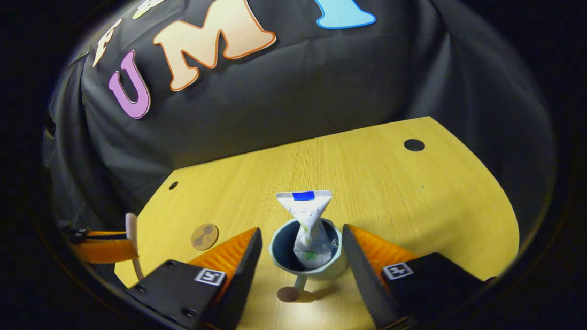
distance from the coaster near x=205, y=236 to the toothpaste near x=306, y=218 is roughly 31.2 centimetres
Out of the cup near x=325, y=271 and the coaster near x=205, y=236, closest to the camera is the cup.
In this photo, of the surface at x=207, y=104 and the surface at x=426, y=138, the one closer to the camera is the surface at x=426, y=138.
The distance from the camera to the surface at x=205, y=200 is 43.6 centimetres.
